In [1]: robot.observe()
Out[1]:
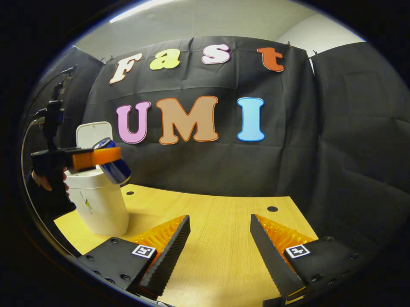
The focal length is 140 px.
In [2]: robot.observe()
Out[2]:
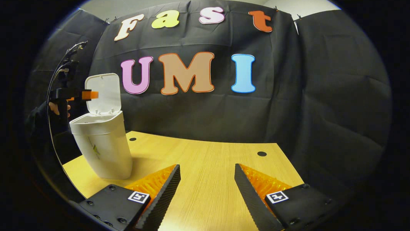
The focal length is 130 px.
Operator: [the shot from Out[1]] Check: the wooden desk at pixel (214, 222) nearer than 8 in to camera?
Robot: No.
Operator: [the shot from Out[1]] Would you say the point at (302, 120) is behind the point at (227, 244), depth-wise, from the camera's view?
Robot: Yes.
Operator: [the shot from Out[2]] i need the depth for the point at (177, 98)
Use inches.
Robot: Roughly 31.5 in from the viewpoint.
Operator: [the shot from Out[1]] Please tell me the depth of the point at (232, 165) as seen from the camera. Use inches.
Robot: About 30.3 in from the camera.
